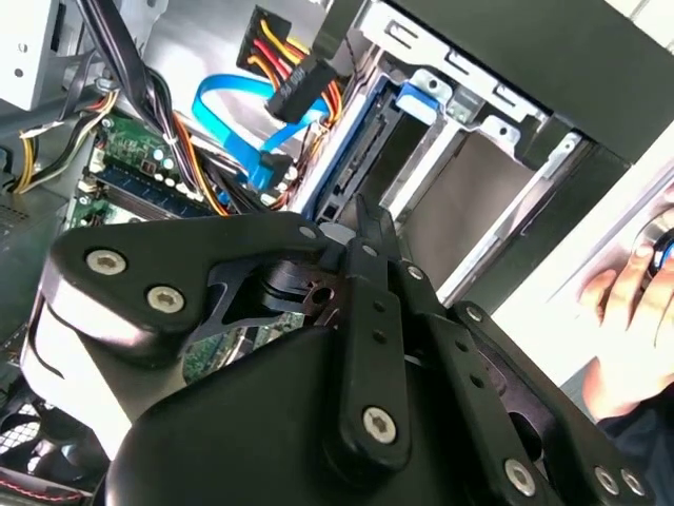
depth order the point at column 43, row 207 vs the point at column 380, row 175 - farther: the point at column 43, row 207
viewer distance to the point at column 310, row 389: 7.5 centimetres
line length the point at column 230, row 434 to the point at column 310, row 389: 1.8 centimetres
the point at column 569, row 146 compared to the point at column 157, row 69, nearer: the point at column 569, row 146
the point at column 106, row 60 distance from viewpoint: 21.4 centimetres
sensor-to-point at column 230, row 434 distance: 6.1 centimetres
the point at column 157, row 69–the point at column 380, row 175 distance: 22.0 centimetres
